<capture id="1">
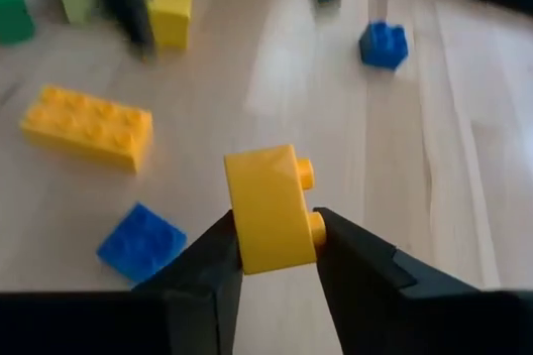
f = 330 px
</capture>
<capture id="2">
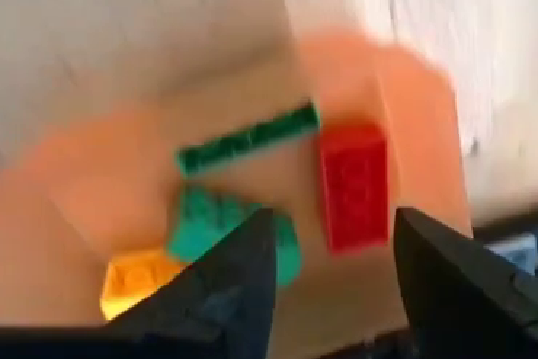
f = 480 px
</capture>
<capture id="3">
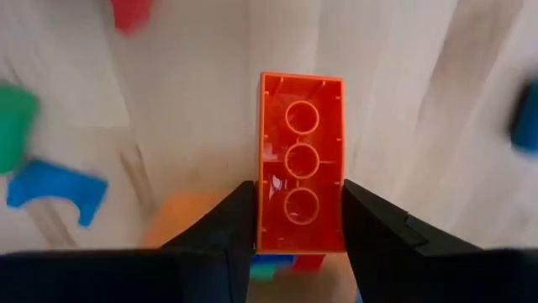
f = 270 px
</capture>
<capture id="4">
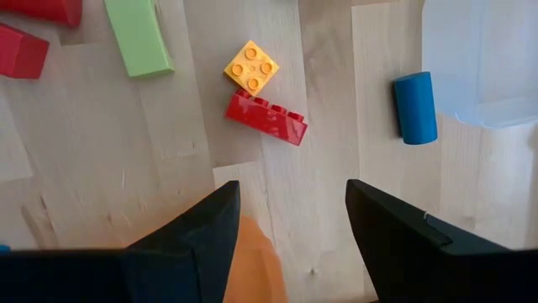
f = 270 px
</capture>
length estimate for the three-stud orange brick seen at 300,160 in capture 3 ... 6.4 centimeters.
